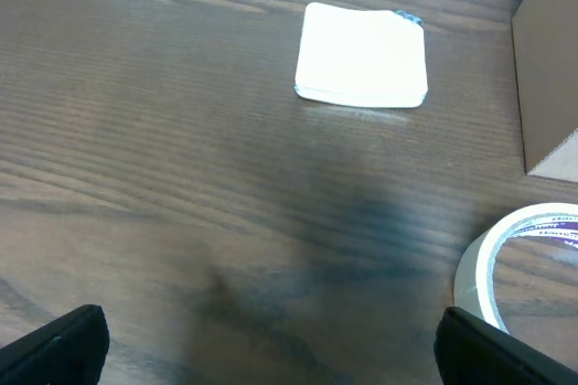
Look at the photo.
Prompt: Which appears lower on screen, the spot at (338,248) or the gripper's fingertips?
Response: the gripper's fingertips

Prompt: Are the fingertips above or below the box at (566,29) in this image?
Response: below

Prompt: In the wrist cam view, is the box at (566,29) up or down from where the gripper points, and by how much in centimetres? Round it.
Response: up by 7 cm

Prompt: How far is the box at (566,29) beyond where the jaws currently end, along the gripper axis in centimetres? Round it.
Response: 14 cm

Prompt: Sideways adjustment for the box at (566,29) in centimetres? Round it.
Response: right by 16 cm

